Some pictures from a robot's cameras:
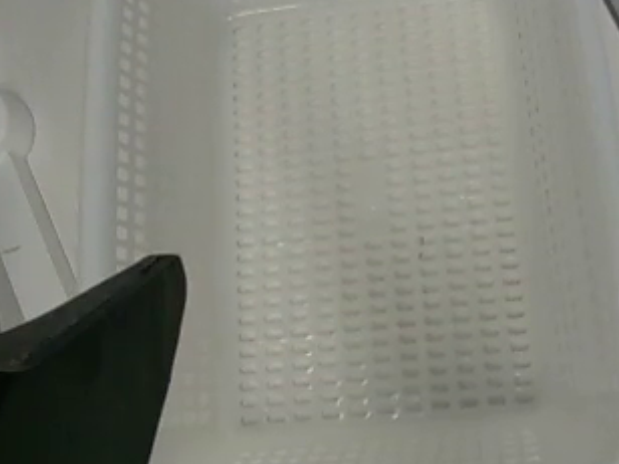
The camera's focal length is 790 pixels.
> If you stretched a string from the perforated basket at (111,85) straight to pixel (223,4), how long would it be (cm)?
about 12.3 centimetres
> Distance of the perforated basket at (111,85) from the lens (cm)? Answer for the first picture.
about 42.2 centimetres
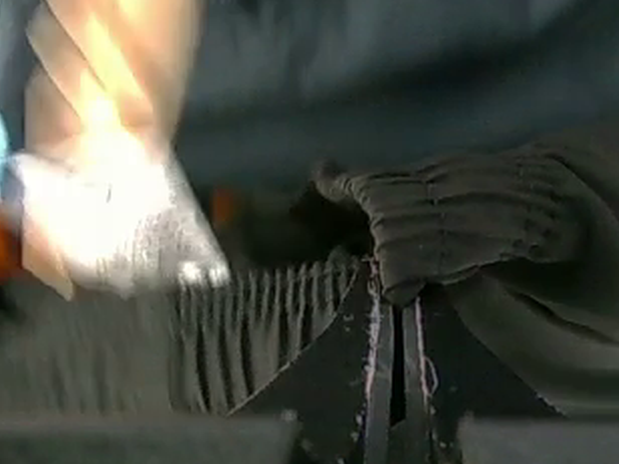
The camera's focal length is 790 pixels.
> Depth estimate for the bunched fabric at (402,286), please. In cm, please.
about 12.5 centimetres
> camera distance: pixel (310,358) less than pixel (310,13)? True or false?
true
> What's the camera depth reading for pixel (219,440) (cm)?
about 3.9 centimetres
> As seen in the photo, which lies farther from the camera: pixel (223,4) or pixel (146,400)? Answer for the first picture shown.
pixel (223,4)
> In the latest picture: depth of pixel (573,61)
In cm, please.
about 35.0 centimetres
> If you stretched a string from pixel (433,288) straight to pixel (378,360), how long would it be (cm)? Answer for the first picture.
about 5.2 centimetres
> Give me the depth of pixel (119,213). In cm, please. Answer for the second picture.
about 30.0 centimetres
